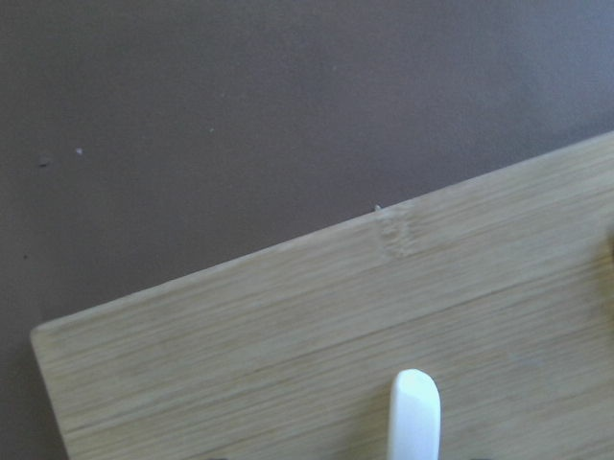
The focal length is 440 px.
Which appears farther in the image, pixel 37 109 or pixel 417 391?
pixel 37 109

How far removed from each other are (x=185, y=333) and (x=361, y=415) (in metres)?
0.07

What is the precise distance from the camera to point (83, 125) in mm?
184

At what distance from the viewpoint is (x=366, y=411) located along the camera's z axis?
6.39 inches

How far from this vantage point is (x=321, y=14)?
0.599 feet

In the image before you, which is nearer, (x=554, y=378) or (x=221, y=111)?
(x=554, y=378)

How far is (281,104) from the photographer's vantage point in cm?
18.2

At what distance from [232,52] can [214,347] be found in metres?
0.12

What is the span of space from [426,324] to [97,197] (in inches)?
5.53

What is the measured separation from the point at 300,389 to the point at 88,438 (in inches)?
3.19

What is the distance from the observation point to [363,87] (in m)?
0.18

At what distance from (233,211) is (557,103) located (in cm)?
13.9

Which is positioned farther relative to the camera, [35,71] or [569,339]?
[35,71]

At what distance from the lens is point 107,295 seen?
18.2 centimetres

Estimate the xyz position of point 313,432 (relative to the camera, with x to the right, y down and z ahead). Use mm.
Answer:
(2, 75, 162)

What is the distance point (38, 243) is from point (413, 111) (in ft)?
0.54

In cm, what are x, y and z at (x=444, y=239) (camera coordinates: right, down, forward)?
(5.0, 0.4, 16.3)

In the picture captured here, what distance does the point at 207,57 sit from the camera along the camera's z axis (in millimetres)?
183

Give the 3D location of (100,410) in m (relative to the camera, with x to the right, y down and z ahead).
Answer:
(-0.077, 0.068, 0.164)

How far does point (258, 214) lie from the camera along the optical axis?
0.595ft

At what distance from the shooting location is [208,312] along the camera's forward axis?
0.540ft
